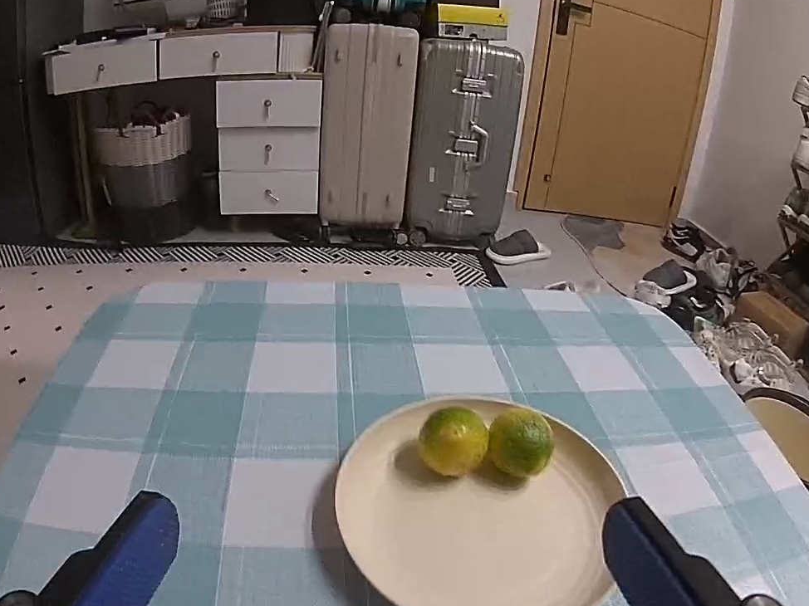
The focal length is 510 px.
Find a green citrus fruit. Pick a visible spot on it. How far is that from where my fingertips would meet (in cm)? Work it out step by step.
Where the fingertips would meet: pixel (389, 482), depth ≈ 13.1 cm
Green citrus fruit: pixel (452, 442), depth ≈ 36.7 cm
Forward = object depth - fingertip depth = 36.7 - 13.1 = 23.6 cm
Right of the fingertips ≈ 4.5 cm
Down from the fingertips ≈ 3.3 cm
Distance = √(forward² + right² + down²) = √(23.6² + 4.5² + 3.3²) = 24.3 cm
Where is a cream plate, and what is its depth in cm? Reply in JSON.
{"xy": [484, 554], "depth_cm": 33.9}
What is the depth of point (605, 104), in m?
2.360
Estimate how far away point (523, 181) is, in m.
2.608
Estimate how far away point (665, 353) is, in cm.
58.4
